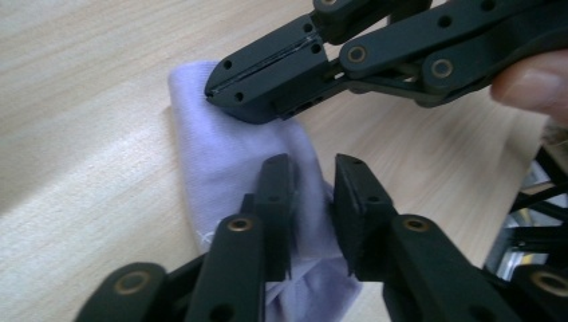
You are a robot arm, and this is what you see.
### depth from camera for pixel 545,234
around 99.8 centimetres

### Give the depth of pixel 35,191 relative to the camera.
around 9.5 centimetres

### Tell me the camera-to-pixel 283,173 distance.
around 8.2 centimetres

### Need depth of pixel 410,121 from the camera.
around 17.8 centimetres

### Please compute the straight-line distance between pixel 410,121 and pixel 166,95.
around 13.9 centimetres

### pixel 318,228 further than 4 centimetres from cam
yes

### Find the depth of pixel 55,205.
around 9.6 centimetres

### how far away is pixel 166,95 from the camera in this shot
around 12.0 centimetres

